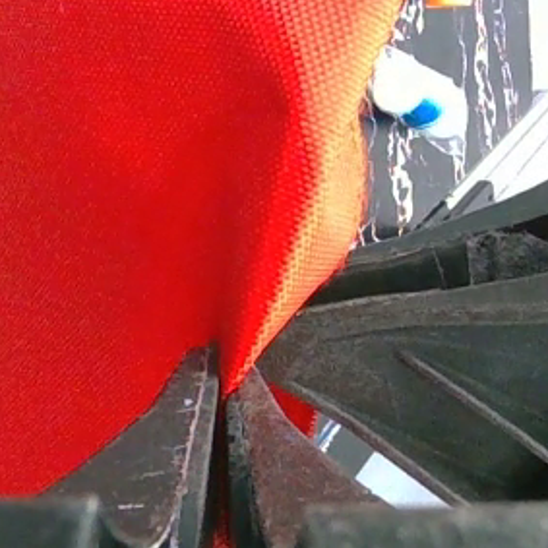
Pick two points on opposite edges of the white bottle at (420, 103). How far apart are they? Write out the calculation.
Physical size ≈ 3.7 cm
Edges: (408, 125), (439, 71)
Apparent size = √((439 - 408)² + (125 - 71)²) = 62 px
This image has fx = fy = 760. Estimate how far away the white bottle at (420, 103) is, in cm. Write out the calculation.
Distance from the camera = focal length × physical size / apparent size = 760 × 3.7 / 62 = 45.4 cm
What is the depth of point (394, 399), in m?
0.172
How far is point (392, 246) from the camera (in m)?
0.189
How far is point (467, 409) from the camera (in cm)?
16.9
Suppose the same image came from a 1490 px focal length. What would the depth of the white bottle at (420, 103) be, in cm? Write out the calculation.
Distance from the camera = focal length × physical size / apparent size = 1490 × 3.7 / 62 = 88.9 cm
